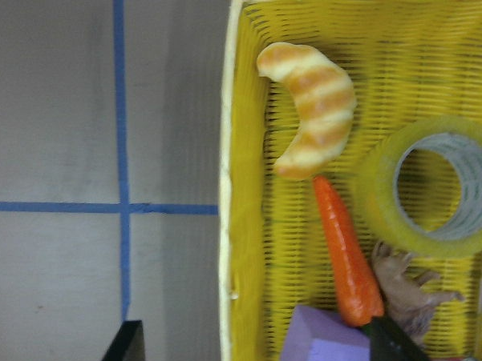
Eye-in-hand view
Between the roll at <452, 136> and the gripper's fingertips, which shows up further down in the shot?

The gripper's fingertips

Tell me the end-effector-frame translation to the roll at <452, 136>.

165 mm to the right, then 88 mm up, then 144 mm forward

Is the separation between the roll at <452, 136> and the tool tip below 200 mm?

No

